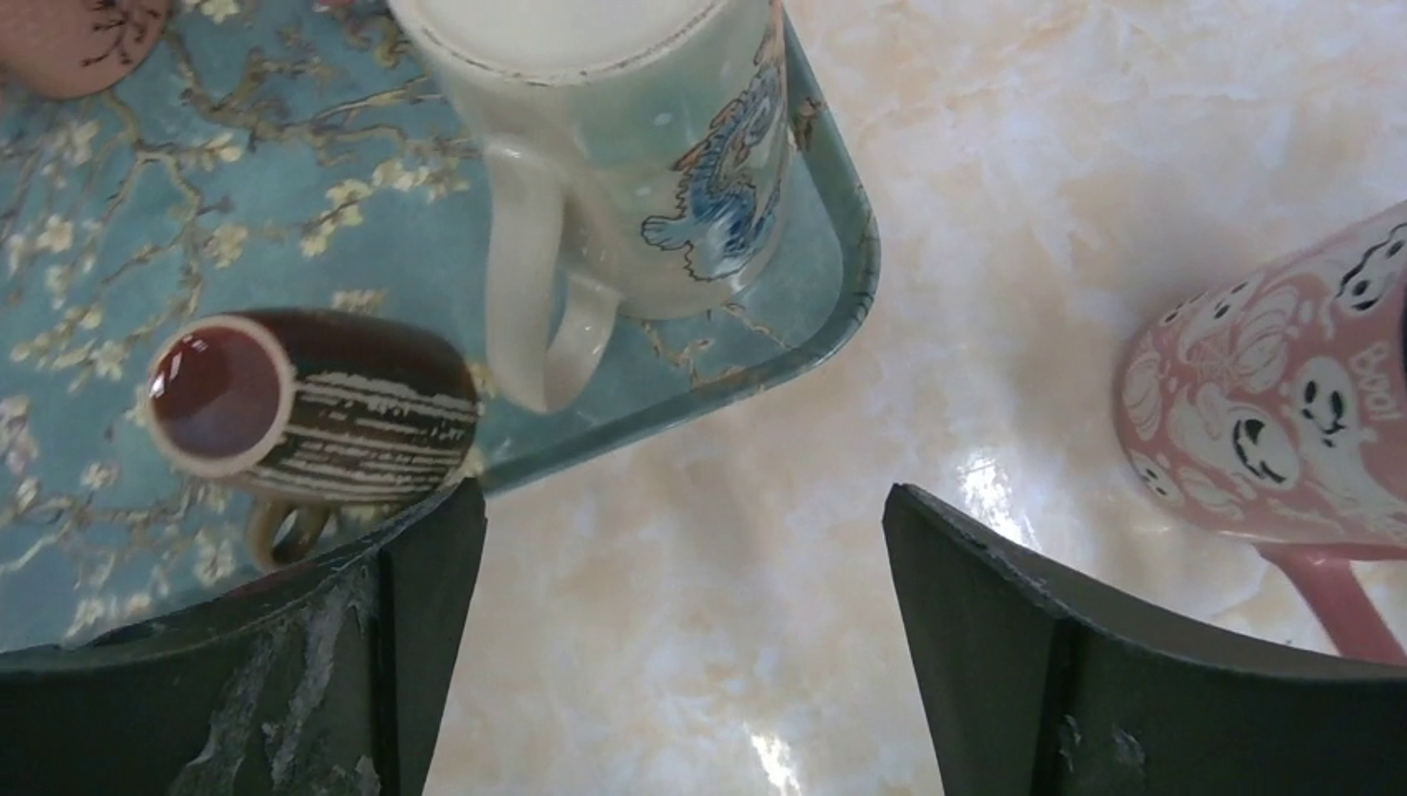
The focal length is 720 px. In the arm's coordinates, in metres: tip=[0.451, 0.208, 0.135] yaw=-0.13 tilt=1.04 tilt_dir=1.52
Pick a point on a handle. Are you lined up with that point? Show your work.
Handle: pixel (515, 324)
Where the gripper would land if it went straight down: (731, 512)
Gap right in the image ≈ -0.047 m
Gap up in the image ≈ 0.046 m
Image right, in the arm's axes = (cos(yaw), sin(yaw)) = (cos(-0.13), sin(-0.13)) = (0.992, -0.130)
Image up, in the arm's axes = (-sin(yaw), cos(yaw)) = (0.130, 0.992)
Move = gap right * image right + gap up * image up = -0.047 * (0.992, -0.130) + 0.046 * (0.130, 0.992) = (-0.041, 0.052) m
New position = tip + move = (0.451, 0.208) + (-0.041, 0.052) = (0.410, 0.260) m
Distance to move = sqrt((-0.041)^2 + 0.052^2) = 0.066 m
Lined up (within 0.02 m)? 0.066 >= 0.02, so no
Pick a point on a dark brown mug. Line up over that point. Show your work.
Dark brown mug: pixel (309, 405)
Where the gripper would land if it went straight down: (731, 512)
Gap right in the image ≈ -0.100 m
Gap up in the image ≈ 0.026 m
Image right, in the arm's axes = (cos(yaw), sin(yaw)) = (cos(-0.13), sin(-0.13)) = (0.992, -0.130)
Image up, in the arm's axes = (-sin(yaw), cos(yaw)) = (0.130, 0.992)
Move = gap right * image right + gap up * image up = -0.100 * (0.992, -0.130) + 0.026 * (0.130, 0.992) = (-0.096, 0.039) m
New position = tip + move = (0.451, 0.208) + (-0.096, 0.039) = (0.355, 0.247) m
Distance to move = sqrt((-0.096)^2 + 0.039^2) = 0.104 m
Lined up before the move (within 0.02 m)? 0.104 >= 0.02, so no
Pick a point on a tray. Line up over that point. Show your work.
Tray: pixel (261, 178)
Where the gripper would land if it went straight down: (731, 512)
Gap right in the image ≈ -0.183 m
Gap up in the image ≈ 0.129 m
Image right, in the arm's axes = (cos(yaw), sin(yaw)) = (cos(-0.13), sin(-0.13)) = (0.992, -0.130)
Image up, in the arm's axes = (-sin(yaw), cos(yaw)) = (0.130, 0.992)
Move = gap right * image right + gap up * image up = -0.183 * (0.992, -0.130) + 0.129 * (0.130, 0.992) = (-0.165, 0.152) m
New position = tip + move = (0.451, 0.208) + (-0.165, 0.152) = (0.286, 0.360) m
Distance to move = sqrt((-0.165)^2 + 0.152^2) = 0.224 m
Lined up before the move (within 0.02 m)? 0.224 >= 0.02, so no
